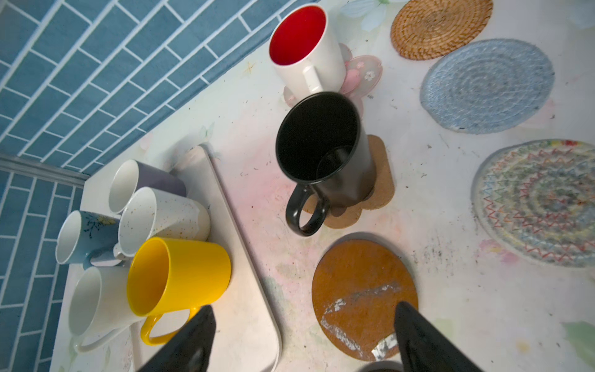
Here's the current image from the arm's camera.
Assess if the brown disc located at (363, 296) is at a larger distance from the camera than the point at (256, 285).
No.
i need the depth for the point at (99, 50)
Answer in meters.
0.408 meters.
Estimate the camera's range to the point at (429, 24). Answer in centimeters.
26.9 centimeters.
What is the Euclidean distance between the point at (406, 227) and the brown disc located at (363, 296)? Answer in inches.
3.2 inches.
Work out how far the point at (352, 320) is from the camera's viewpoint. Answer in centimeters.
21.9 centimeters.
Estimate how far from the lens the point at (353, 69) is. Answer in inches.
12.0 inches.
